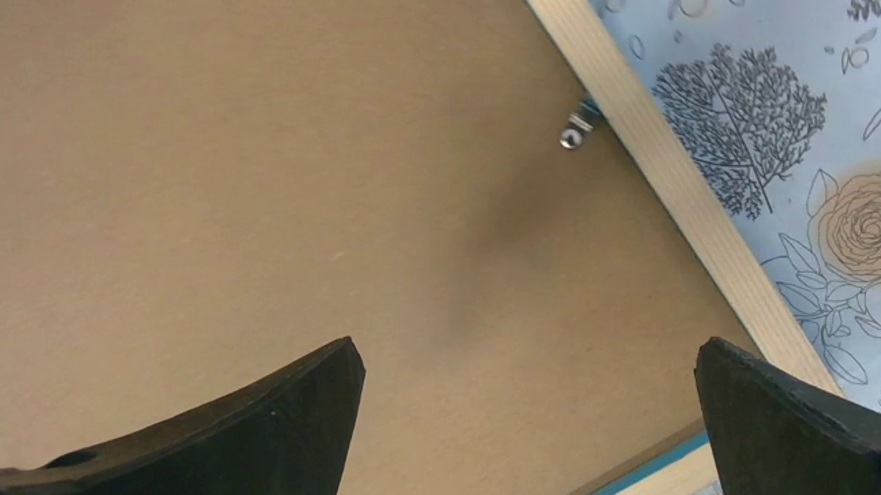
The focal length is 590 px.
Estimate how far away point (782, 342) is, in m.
0.20
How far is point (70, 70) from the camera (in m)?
0.21
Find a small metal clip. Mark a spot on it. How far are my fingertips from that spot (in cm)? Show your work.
Where the fingertips would meet: at (527, 351), depth ≈ 14.9 cm
Small metal clip: at (587, 115), depth ≈ 19.5 cm
Ahead = object depth - fingertip depth = 19.5 - 14.9 = 4.6 cm
Right of the fingertips ≈ 1.9 cm
Down from the fingertips ≈ -7.2 cm
Straight-line distance = √(ahead² + right² + down²) = √(4.6² + 1.9² + (-7.2)²) = 8.8 cm
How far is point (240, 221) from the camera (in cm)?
21.7
